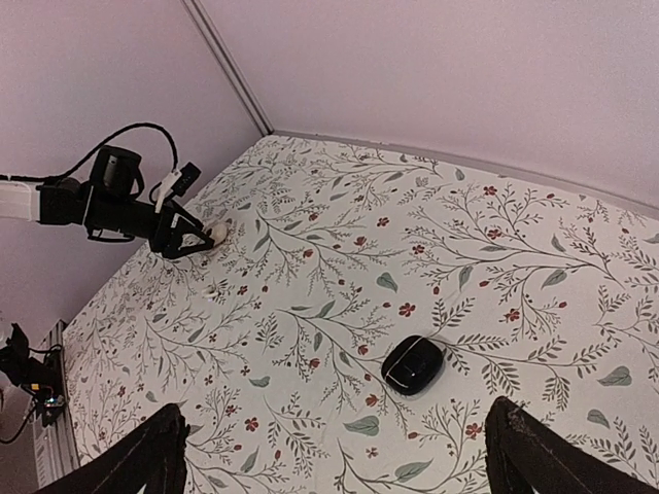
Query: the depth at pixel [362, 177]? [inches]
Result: 21.3
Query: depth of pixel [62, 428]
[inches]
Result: 16.6
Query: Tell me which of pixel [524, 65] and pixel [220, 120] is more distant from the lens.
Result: pixel [220, 120]
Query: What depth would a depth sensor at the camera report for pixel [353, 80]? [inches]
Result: 21.4
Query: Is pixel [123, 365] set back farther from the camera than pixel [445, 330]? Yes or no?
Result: yes
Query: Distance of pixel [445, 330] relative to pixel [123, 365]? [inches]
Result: 18.7
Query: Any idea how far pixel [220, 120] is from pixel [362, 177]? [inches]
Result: 18.8
